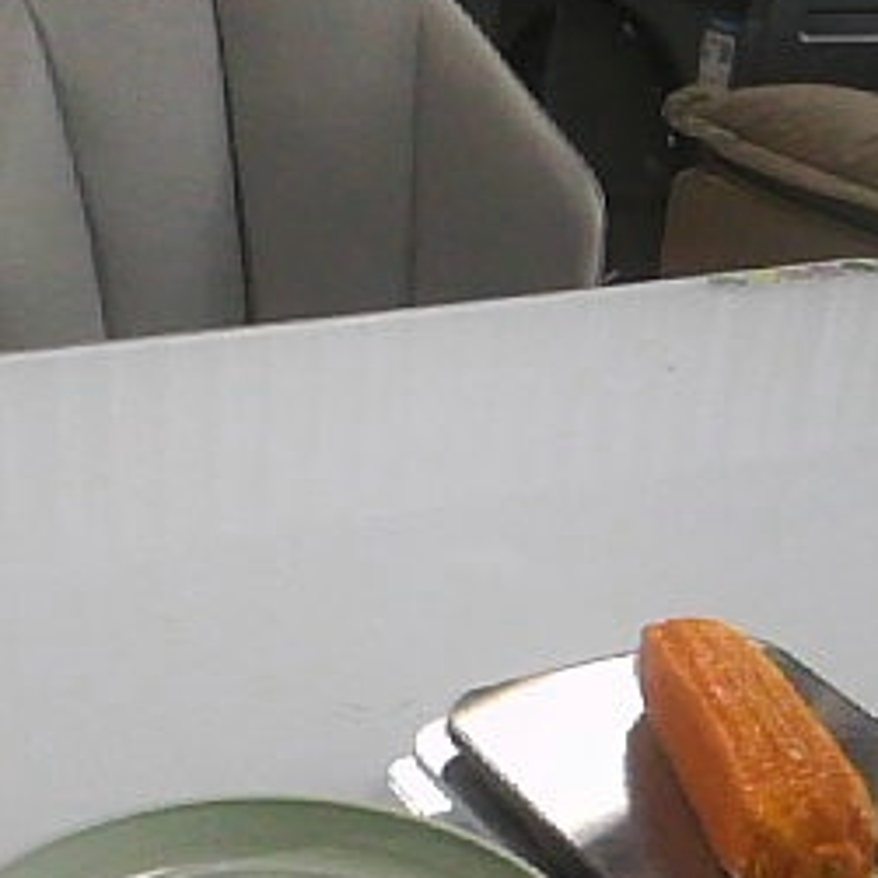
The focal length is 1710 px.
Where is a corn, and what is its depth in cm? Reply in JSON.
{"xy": [774, 785], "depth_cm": 46.9}
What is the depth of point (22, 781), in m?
0.58
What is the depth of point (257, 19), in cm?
125.0
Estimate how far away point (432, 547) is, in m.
0.75
